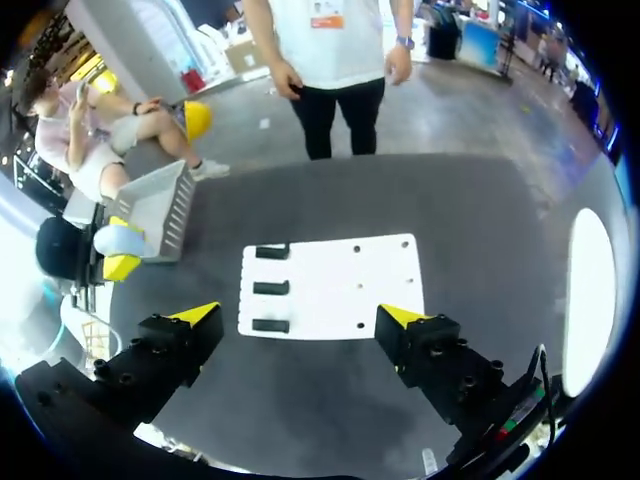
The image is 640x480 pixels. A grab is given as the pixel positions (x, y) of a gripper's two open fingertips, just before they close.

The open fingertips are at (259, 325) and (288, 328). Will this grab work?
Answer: No

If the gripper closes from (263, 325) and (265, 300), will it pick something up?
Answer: No

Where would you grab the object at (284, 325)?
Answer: [[273, 337], [274, 313]]

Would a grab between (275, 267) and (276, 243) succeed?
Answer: Yes

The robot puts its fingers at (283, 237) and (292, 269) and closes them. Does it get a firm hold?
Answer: Yes

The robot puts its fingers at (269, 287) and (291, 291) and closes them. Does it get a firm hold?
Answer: No

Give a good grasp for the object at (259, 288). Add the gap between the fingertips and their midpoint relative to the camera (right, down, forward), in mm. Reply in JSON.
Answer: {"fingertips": [[275, 277], [275, 301]], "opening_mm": 40, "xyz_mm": [-51, 92, 332]}

